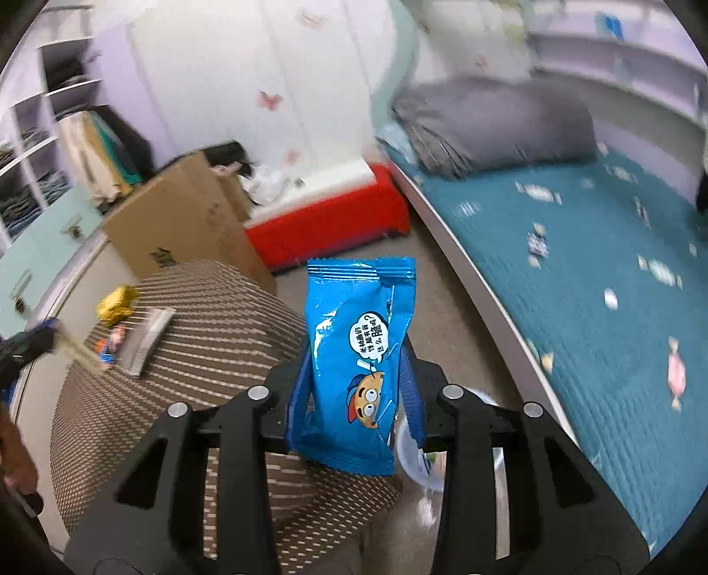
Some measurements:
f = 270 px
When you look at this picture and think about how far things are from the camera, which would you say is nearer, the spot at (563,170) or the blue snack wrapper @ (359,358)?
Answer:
The blue snack wrapper @ (359,358).
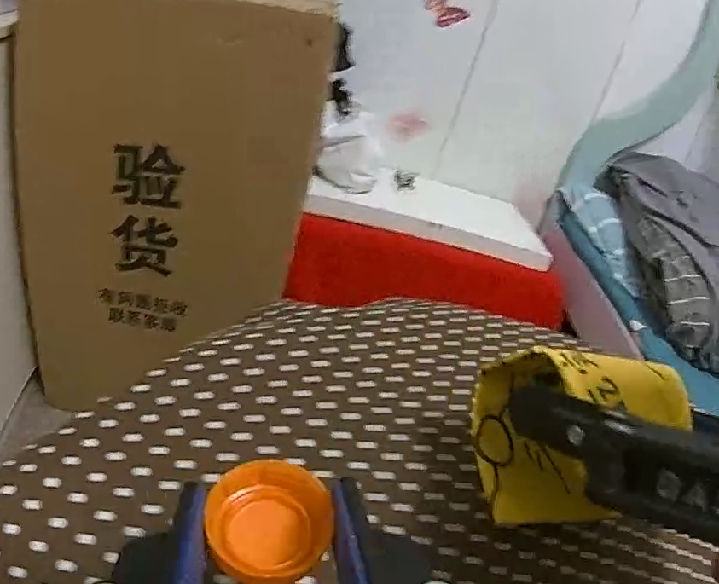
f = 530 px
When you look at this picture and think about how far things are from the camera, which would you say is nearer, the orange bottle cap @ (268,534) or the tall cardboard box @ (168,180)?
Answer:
The orange bottle cap.
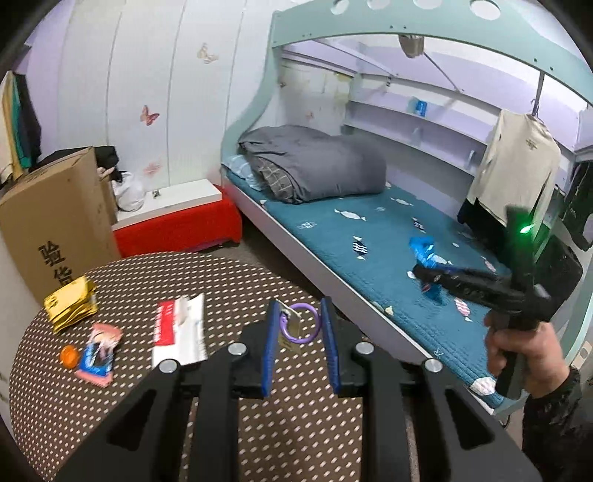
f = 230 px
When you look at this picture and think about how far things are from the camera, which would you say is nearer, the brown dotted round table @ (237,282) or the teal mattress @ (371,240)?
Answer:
The brown dotted round table.
